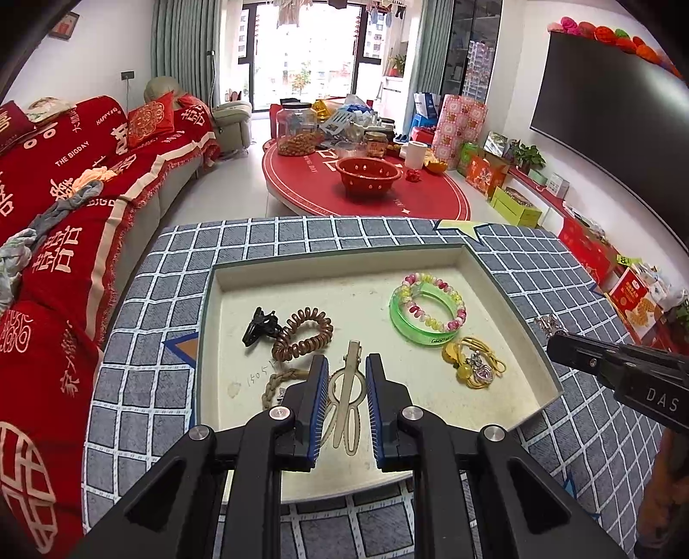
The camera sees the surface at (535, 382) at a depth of 203 mm.
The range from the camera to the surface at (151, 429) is 153 mm.
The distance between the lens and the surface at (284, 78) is 3074 mm.
